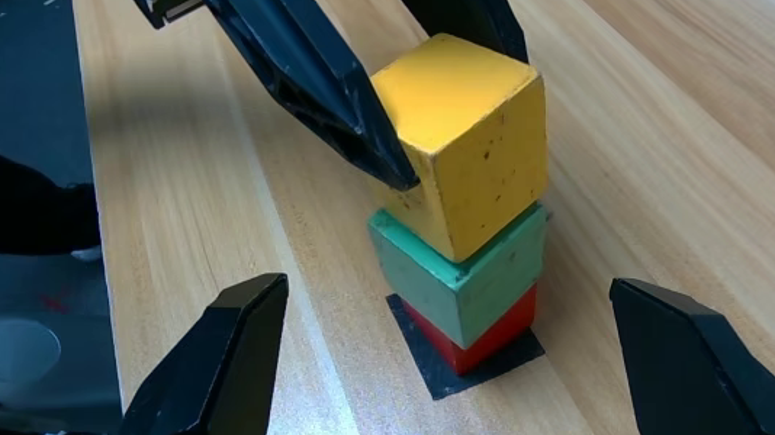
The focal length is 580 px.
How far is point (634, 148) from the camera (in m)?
0.276
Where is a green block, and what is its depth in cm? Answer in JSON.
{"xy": [462, 296], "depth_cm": 17.1}
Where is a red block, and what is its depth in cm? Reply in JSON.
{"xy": [517, 319], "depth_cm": 22.2}
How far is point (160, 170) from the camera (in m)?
0.318
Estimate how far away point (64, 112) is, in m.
1.549
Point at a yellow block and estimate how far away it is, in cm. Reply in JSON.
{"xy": [465, 105], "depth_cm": 14.6}
